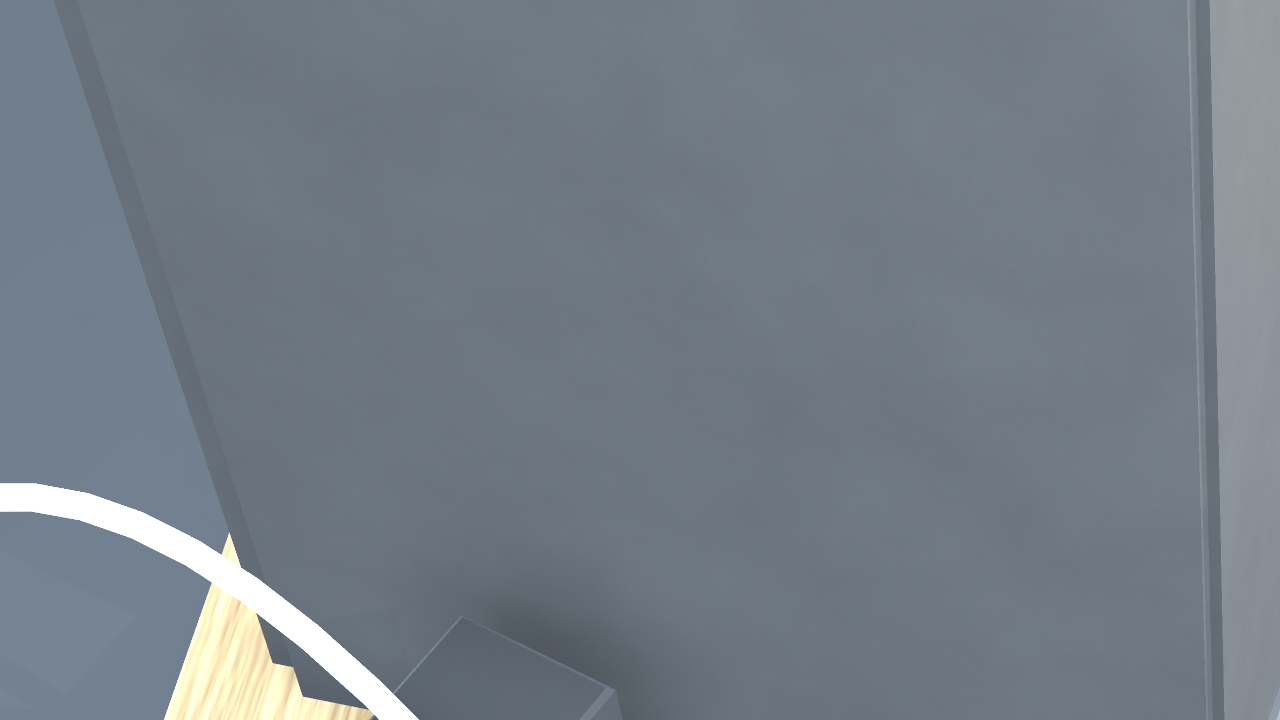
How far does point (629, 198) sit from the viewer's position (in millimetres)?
972

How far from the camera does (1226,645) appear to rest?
1049mm

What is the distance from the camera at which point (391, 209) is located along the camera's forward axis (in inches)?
39.73

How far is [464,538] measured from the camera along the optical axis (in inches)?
43.90

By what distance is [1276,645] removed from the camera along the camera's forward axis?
3.778 feet

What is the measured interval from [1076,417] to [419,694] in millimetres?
245

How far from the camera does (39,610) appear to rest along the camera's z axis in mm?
1258

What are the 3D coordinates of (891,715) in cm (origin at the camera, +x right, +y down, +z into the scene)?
(7.8, 11.1, 110.9)

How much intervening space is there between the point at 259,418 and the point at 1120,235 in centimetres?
30.8

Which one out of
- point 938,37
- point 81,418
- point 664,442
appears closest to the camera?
point 938,37

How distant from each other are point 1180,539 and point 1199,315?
0.088 meters

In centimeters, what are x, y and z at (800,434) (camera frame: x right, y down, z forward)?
(4.6, 2.1, 102.2)

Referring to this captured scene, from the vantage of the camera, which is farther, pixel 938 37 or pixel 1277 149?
pixel 1277 149

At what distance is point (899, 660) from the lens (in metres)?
1.086

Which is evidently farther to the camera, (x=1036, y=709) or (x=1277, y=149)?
(x=1036, y=709)

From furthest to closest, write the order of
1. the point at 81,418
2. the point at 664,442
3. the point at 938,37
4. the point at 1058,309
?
the point at 81,418
the point at 664,442
the point at 1058,309
the point at 938,37

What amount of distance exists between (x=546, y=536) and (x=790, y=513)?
0.089m

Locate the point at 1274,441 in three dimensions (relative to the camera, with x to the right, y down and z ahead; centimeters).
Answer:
(19.2, 2.5, 107.7)

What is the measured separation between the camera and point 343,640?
118.1 centimetres

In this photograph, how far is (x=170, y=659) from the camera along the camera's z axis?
1235 mm

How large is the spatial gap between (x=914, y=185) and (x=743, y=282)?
71 mm
